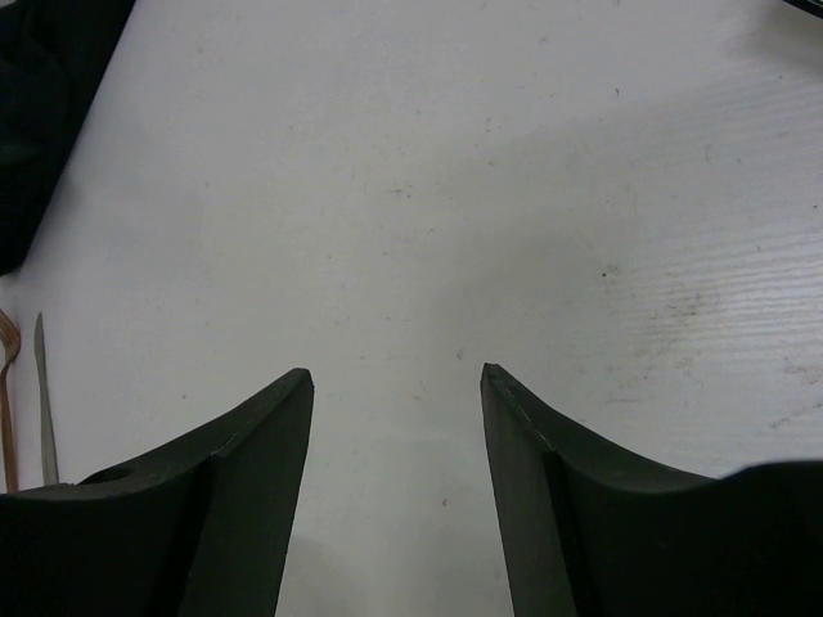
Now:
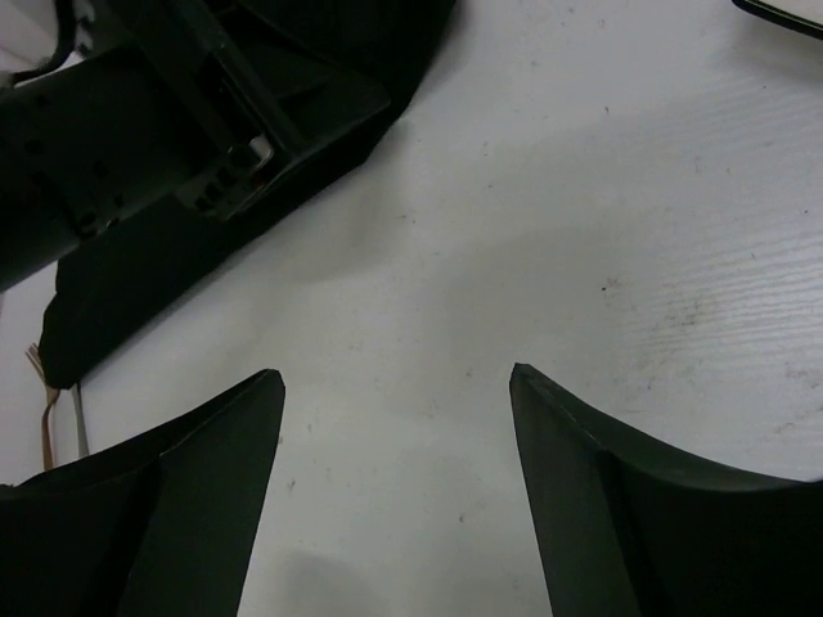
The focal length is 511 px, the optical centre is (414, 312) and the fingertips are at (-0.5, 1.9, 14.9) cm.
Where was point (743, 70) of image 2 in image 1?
[761, 58]
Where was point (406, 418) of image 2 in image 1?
[392, 398]
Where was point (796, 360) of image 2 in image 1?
[796, 355]
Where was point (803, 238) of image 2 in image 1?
[810, 233]
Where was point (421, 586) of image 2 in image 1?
[401, 570]
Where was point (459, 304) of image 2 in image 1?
[453, 283]
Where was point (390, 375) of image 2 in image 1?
[376, 354]
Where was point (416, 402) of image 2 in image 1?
[402, 383]
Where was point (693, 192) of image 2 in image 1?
[702, 180]
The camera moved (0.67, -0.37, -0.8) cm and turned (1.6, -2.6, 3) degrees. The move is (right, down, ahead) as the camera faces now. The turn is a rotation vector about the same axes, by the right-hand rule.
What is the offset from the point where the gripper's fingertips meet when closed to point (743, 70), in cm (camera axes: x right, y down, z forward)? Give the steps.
Same point in image 1: (761, 58)
Lens distortion: small
Corrected for the turn = (761, 58) rotated by (-1.6, 2.6, -3) degrees = (777, 49)
Parallax in x = 777 - 743 = 34 px
Pixels from centre = 777 - 414 = 363 px
Depth = (focal length * move right - pixels from centre * move ahead) / parallax = (511 * 0.67 - 363 * (-0.8)) / 34 = (342.37 - (-290.4)) / 34 = 632.77 / 34 = 18.6 cm
Right of the camera ~ 12.2 cm
Down from the camera ~ -9.0 cm
From the fingertips = (right, down, depth) - fingertips = (12.2, -9.0, 18.6) - (-0.5, 1.9, 14.9) = (12.7, -10.9, 3.7) cm
Between the fingers? no
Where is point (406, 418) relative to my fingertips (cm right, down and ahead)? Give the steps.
Same point in image 1: (392, 398)
Lens distortion: small
Corrected for the turn = (392, 398) rotated by (-1.6, 2.6, -3) degrees = (420, 413)
Parallax in x = 420 - 406 = 14 px
Pixels from centre = 420 - 414 = 6 px
Depth = (focal length * move right - pixels from centre * move ahead) / parallax = (511 * 0.67 - 6 * (-0.8)) / 14 = (342.37 - (-4.8)) / 14 = 347.17 / 14 = 24.8 cm
Right of the camera = (x - centre x) * depth / focal length = (406 - 414) * 24.8 / 511 = -0.4 cm
Down from the camera = (y - centre y) * depth / focal length = (418 - 312) * 24.8 / 511 = 5.1 cm
From the fingertips = (right, down, depth) - fingertips = (-0.4, 5.1, 24.8) - (-0.5, 1.9, 14.9) = (0.1, 3.2, 9.9) cm
Between the fingers? no
